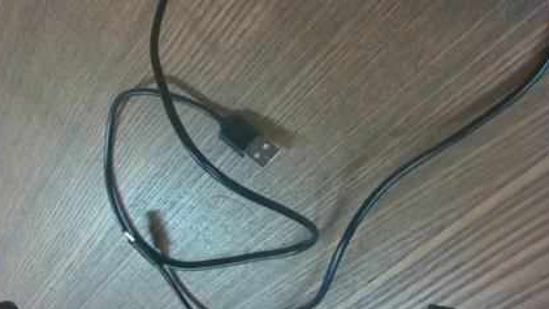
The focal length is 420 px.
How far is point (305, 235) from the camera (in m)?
0.21
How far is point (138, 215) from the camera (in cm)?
24.9
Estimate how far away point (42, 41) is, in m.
0.24
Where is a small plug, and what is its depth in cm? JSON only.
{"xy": [240, 134], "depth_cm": 19.7}
